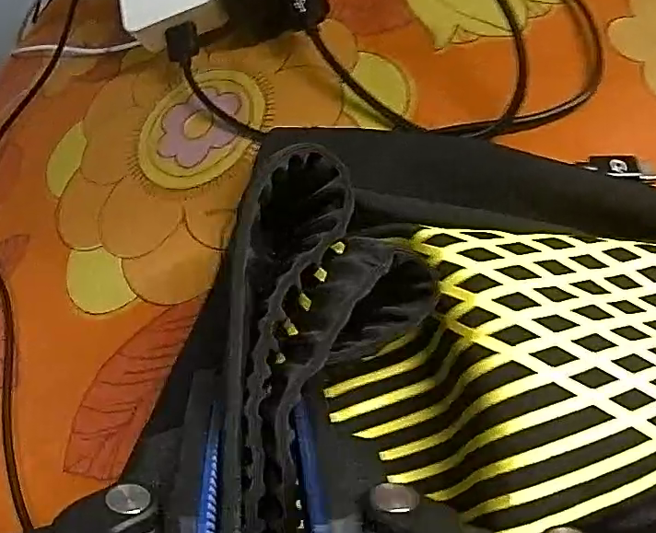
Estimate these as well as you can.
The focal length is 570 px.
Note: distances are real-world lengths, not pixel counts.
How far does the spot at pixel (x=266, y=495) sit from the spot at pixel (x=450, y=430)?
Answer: Close to 1.7 inches.
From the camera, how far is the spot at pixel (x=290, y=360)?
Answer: Roughly 4.3 inches.
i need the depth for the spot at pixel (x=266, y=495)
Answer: Approximately 3.6 inches.
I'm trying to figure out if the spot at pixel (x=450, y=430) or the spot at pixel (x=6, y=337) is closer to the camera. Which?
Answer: Closer: the spot at pixel (x=450, y=430)
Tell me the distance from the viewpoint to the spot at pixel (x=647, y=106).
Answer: Maybe 6.5 inches.
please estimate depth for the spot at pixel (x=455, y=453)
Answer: The depth is 4.4 inches.
